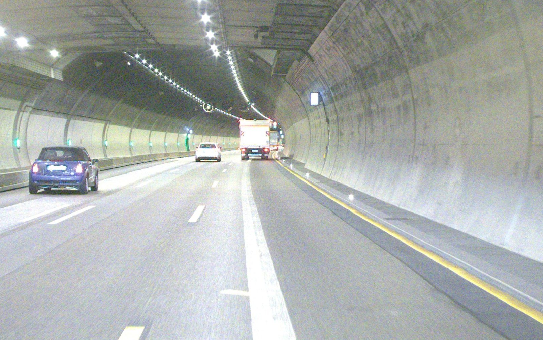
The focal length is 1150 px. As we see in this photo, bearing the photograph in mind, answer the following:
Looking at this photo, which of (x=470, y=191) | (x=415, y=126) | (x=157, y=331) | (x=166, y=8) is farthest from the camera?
(x=166, y=8)

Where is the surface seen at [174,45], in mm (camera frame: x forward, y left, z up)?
(45221, 3816, 4855)

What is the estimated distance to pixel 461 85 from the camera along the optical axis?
20.6 meters

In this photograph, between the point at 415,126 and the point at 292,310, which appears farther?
the point at 415,126

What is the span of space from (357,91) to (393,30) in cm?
1280

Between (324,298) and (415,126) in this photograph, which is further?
(415,126)

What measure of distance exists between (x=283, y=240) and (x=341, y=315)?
26.1 ft

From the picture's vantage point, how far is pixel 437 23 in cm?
2078

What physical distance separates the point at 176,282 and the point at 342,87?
30.7 meters

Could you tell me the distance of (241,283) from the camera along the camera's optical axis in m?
12.6

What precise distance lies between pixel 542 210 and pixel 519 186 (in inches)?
57.9

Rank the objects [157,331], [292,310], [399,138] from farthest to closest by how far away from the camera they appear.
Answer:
[399,138] → [292,310] → [157,331]

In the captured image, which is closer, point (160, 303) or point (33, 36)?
point (160, 303)

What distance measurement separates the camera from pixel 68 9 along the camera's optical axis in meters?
32.4

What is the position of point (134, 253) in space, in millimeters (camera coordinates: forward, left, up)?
(16039, 1907, -1145)

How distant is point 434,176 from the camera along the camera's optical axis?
76.5 feet

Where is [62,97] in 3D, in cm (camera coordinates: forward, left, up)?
(7099, 1286, 443)

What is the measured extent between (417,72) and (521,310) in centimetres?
1471

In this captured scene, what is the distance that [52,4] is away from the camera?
31183 mm

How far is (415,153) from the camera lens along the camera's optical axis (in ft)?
86.7

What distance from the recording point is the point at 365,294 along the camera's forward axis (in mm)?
11852

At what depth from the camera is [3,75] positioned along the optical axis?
5097 cm

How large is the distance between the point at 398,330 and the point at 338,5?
2052 cm
